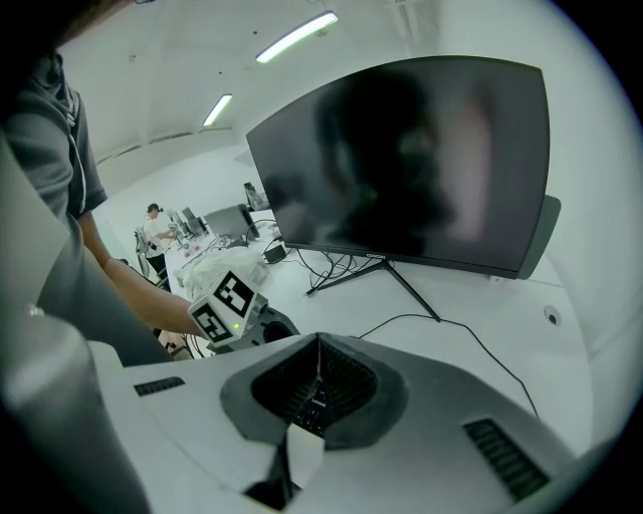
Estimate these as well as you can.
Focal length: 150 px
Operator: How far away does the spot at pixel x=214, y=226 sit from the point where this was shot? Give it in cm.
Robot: Approximately 115.2 centimeters
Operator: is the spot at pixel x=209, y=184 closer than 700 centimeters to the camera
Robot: Yes
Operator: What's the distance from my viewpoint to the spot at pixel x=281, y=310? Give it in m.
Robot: Approximately 0.428 meters
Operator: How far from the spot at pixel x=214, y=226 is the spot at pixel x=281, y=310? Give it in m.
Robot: Approximately 1.180 meters
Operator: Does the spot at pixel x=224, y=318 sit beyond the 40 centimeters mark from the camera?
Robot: No
